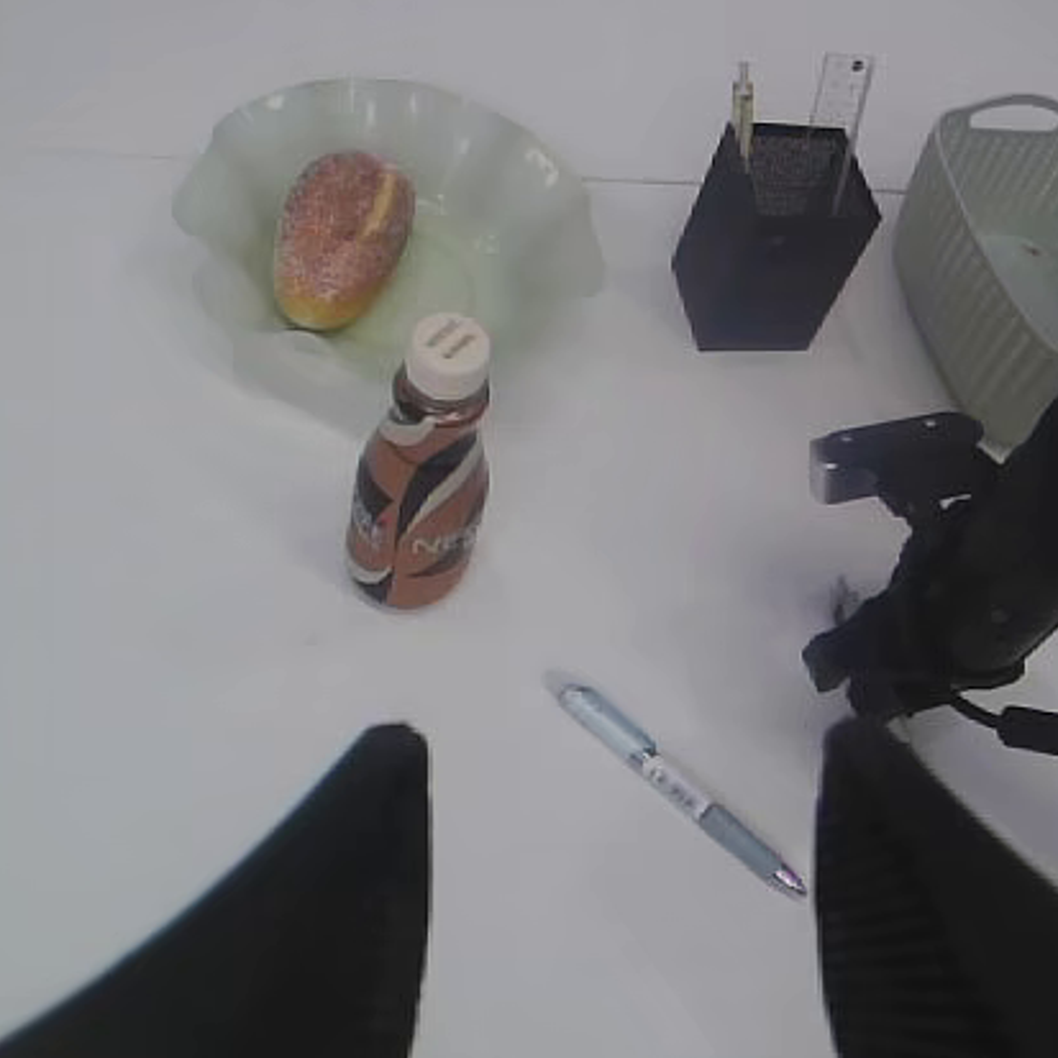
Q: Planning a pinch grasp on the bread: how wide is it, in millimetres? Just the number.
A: 61
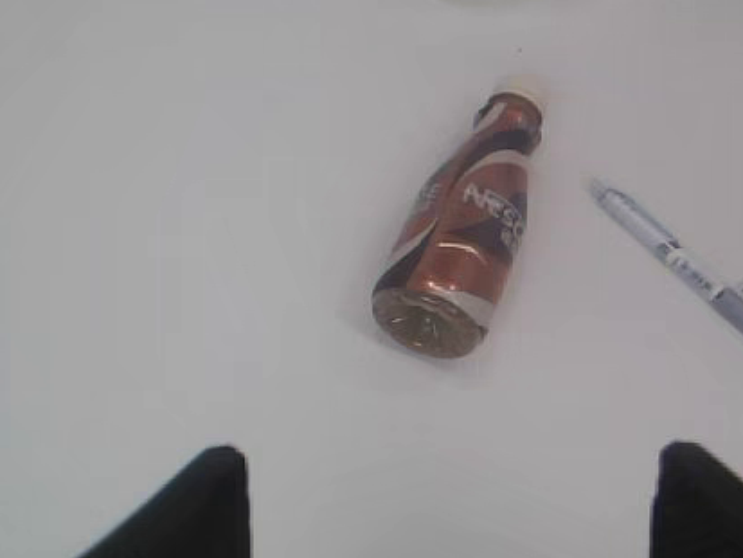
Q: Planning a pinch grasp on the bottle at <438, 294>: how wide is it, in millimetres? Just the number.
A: 55
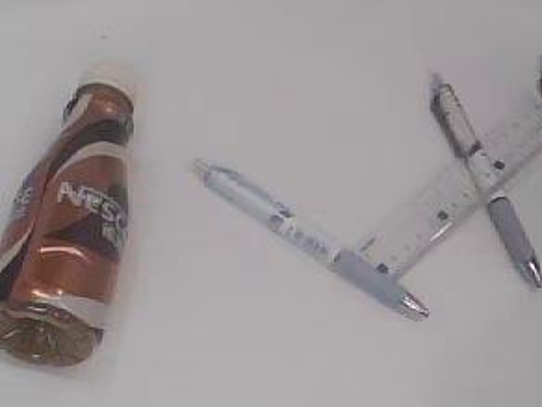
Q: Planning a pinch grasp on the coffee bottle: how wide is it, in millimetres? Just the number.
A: 54
